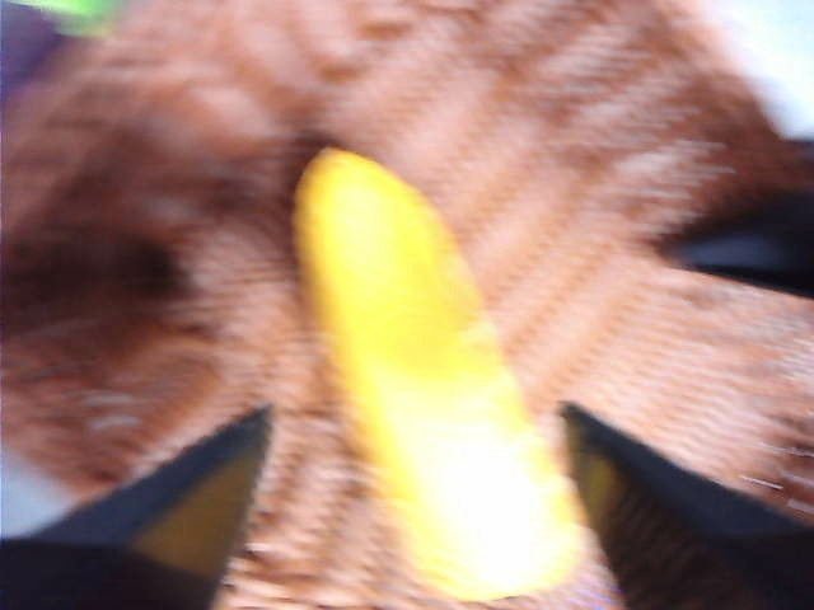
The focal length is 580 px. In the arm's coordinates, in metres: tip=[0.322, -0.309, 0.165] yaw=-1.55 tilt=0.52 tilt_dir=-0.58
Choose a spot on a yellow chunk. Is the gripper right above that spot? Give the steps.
Yellow chunk: at (420, 408)
Spot straight below the gripper: (373, 405)
Error right in the picture ≈ 0.014 m
Error up in the picture ≈ -0.001 m
Picture right, in the arm's axes = (cos(yaw), sin(yaw)) = (cos(-1.55), sin(-1.55)) = (0.021, -1.000)
Picture up, in the arm's axes = (-sin(yaw), cos(yaw)) = (1.000, 0.021)
Move = error right × picture right + error up × picture up = 0.014 × (0.021, -1.000) + (-0.001) × (1.000, 0.021) = (-0.001, -0.014) m
Goal = tip + move = (0.322, -0.309) + (-0.001, -0.014) = (0.321, -0.323) m
Length of the move = √((-0.001)² + (-0.014)²) = 0.014 m
Lined up (within 0.02 m)? 0.014 < 0.02, so yes
